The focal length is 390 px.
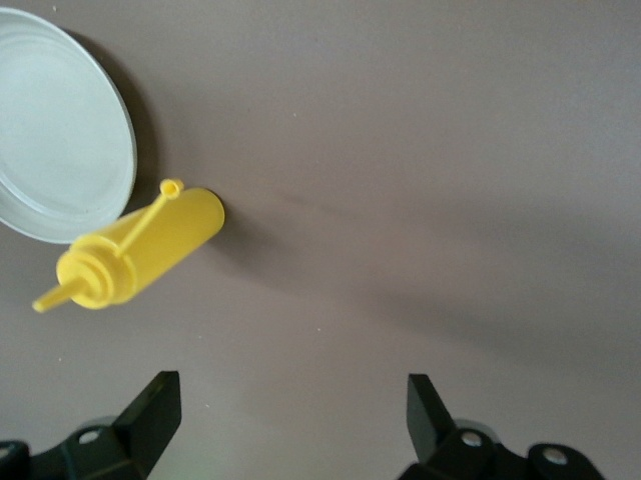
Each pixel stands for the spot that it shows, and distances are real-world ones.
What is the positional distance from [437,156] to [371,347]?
192 mm

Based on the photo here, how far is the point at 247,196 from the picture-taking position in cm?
34.8

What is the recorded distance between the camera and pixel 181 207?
11.73 inches

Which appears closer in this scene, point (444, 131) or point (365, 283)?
point (444, 131)

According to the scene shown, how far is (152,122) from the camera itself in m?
0.339

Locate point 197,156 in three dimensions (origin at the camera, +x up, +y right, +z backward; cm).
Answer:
(7.6, -11.1, -34.3)

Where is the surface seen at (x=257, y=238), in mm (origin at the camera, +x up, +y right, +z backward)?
(3, -60, -360)

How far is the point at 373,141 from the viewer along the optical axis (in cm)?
31.3

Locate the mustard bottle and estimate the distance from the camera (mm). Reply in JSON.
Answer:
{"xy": [135, 249], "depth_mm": 236}

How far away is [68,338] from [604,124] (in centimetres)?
57.0

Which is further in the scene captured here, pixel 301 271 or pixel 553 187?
pixel 301 271

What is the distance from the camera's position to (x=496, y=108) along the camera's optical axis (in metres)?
0.290

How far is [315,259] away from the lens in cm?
35.6

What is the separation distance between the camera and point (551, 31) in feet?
0.876

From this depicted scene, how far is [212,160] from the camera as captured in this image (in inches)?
13.47

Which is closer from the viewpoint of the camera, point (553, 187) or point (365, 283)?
point (553, 187)

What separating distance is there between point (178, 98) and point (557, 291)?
1.194 feet

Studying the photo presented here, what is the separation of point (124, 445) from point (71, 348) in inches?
16.82
